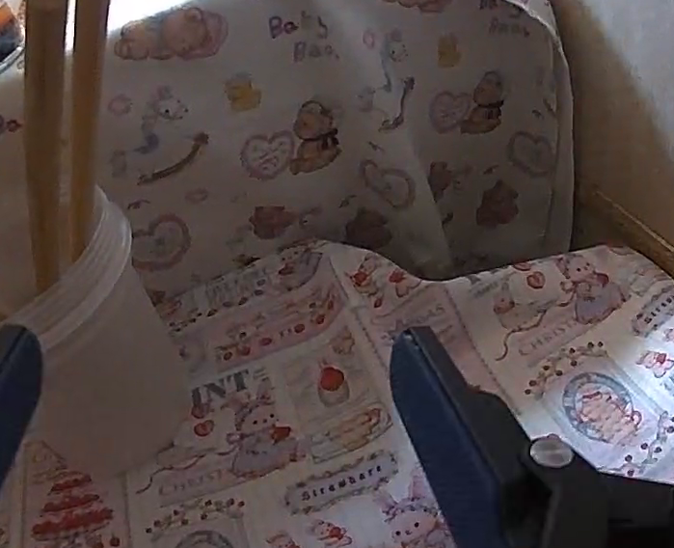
[request] what depth is the cup @ (94, 348) at
Measure in cm.
[reply] Roughly 19.5 cm
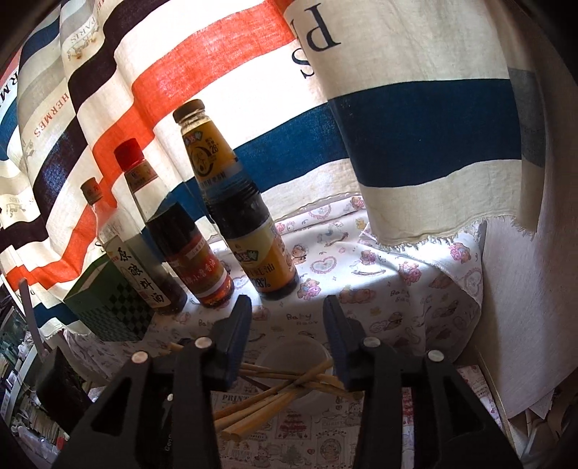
[request] what depth is the spot at (436, 343) at
Measure in cm.
[reply] Roughly 31.0 cm
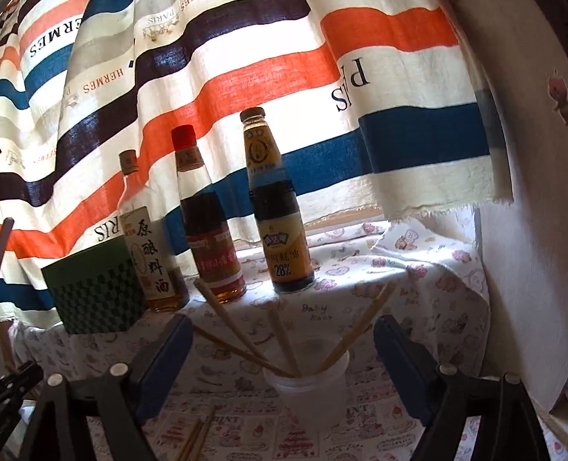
[request] what depth is the spot at (102, 359) at
Measure in cm.
[reply] Roughly 34.0 cm
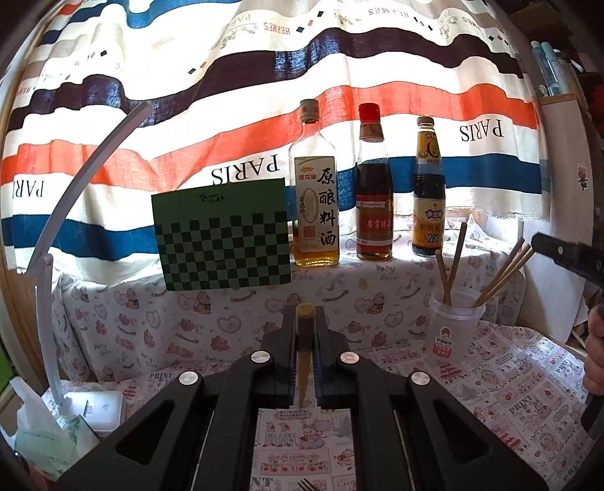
[request] what depth is the wooden-handled fork @ (304, 355) at
Measure in cm.
[reply] Roughly 10.8 cm
